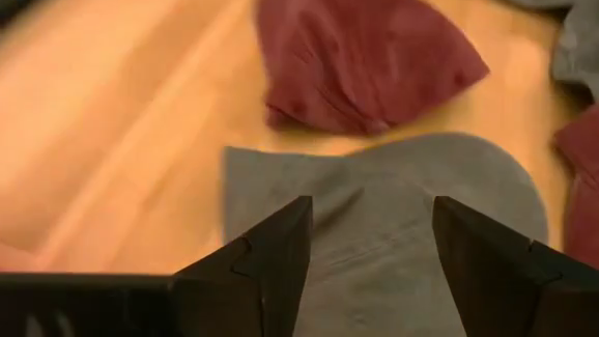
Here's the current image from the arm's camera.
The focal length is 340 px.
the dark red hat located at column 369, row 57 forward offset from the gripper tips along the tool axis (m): 0.175
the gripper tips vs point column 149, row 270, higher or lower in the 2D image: higher
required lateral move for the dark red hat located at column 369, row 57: right
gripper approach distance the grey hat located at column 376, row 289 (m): 0.079
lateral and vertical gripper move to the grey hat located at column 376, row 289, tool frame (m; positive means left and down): [-0.017, 0.103]
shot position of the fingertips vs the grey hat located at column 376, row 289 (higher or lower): higher
